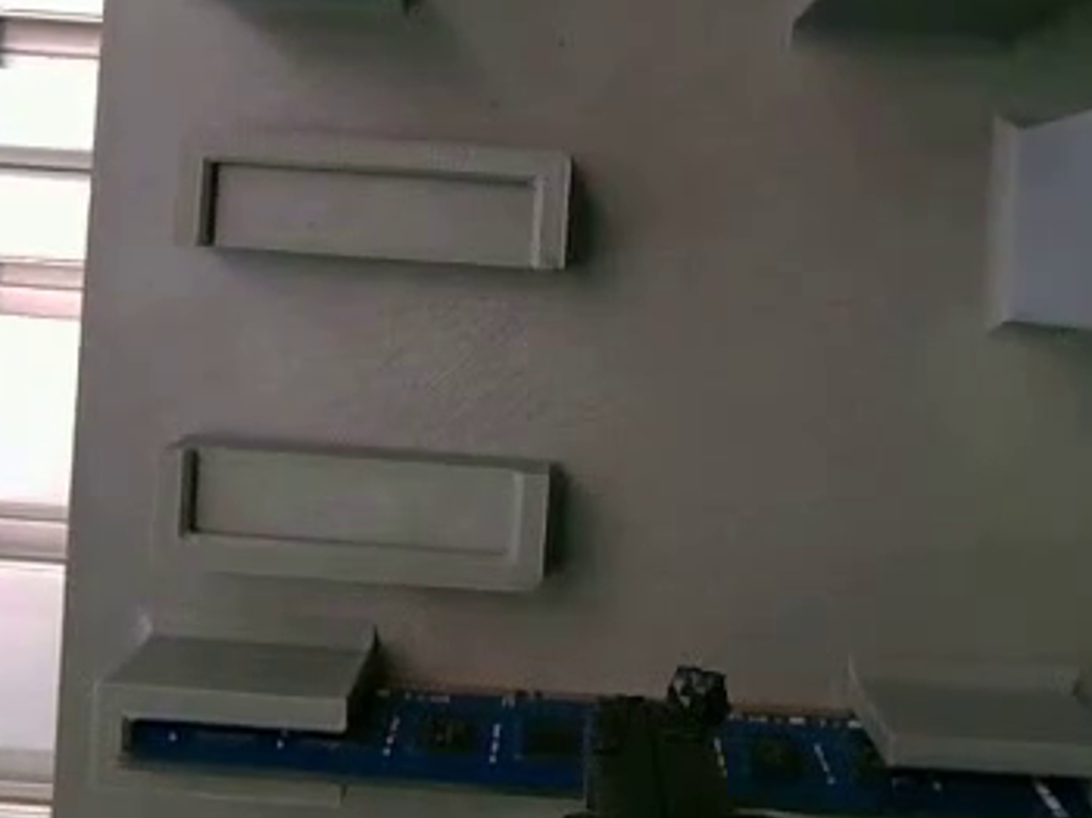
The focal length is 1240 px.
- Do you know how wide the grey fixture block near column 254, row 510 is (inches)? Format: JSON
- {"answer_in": 0.7}
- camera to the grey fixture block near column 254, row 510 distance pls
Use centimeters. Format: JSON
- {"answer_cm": 18.4}
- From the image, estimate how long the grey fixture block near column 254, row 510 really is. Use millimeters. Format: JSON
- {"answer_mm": 56}
